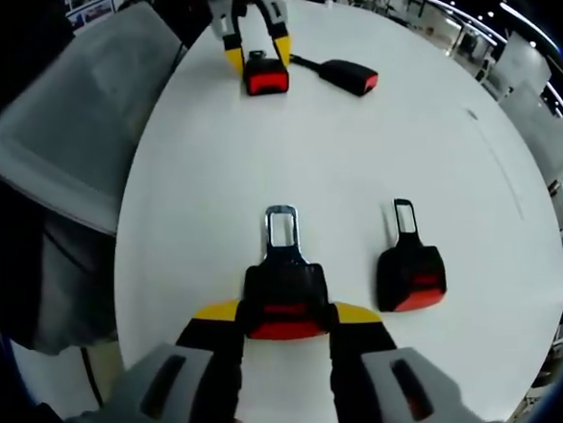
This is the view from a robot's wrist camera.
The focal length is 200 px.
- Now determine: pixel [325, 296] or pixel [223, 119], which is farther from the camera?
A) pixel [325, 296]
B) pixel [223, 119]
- B)
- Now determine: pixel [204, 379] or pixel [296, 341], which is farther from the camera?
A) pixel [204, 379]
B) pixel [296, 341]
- B)
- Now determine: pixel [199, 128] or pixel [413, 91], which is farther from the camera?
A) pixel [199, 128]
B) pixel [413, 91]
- B)
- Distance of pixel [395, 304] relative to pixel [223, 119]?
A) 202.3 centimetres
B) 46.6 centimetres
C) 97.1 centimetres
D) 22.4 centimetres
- D)
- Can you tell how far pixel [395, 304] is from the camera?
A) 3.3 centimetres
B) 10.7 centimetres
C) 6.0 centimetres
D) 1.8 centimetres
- B)
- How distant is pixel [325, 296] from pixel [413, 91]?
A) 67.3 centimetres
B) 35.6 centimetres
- B)
